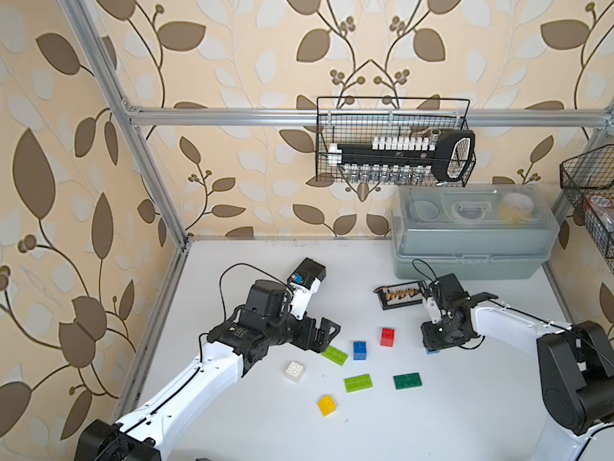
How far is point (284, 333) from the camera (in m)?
0.698
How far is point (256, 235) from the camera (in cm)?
126.3
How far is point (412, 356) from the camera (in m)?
0.978
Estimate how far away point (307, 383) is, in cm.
92.1
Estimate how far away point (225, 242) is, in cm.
124.2
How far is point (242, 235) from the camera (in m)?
1.267
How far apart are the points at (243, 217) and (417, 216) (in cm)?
54.9
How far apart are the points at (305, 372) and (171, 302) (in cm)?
45.4
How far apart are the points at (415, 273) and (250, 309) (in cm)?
42.9
